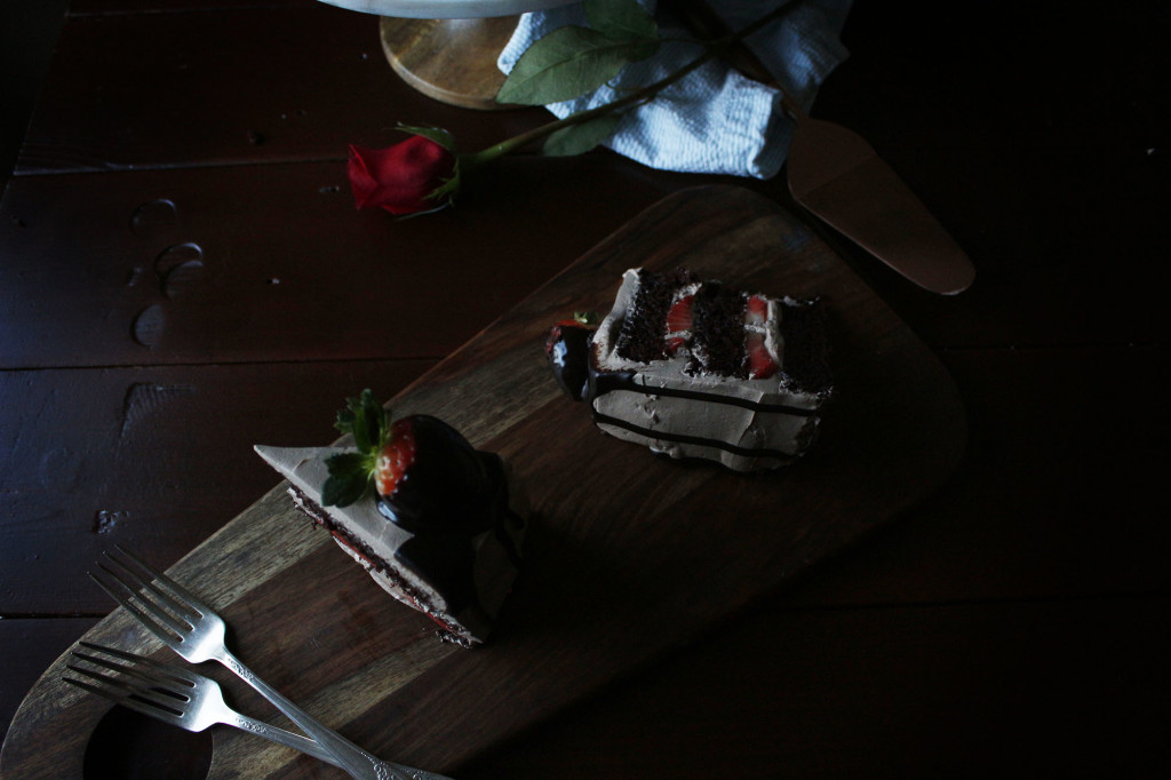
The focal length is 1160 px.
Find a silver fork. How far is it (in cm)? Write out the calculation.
Position in the image: (181, 698)
Edge pixels: (68, 667), (447, 779)
Apparent size = sqrt((447 - 68)**2 + (779 - 667)**2) = 395 px
Real size ~ 15.3 cm
Depth = focal length * real size / apparent size = 1160 * 15.3 / 395 = 44.9 cm
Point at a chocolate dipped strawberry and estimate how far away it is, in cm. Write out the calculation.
Position in the image: (413, 472)
Edge pixels: (336, 426), (498, 507)
Apparent size = sqrt((498 - 336)**2 + (507 - 426)**2) = 181 px
Real size ~ 6.1 cm
Depth = focal length * real size / apparent size = 1160 * 6.1 / 181 = 39.1 cm
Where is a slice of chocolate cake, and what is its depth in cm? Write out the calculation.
Position in the image: (703, 369)
Edge pixels: (549, 341), (830, 392)
Apparent size = sqrt((830 - 549)**2 + (392 - 341)**2) = 286 px
Real size ~ 11.4 cm
Depth = focal length * real size / apparent size = 1160 * 11.4 / 286 = 46.2 cm
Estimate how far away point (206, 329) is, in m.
0.544
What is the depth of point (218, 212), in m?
0.573
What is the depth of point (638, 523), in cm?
48.0
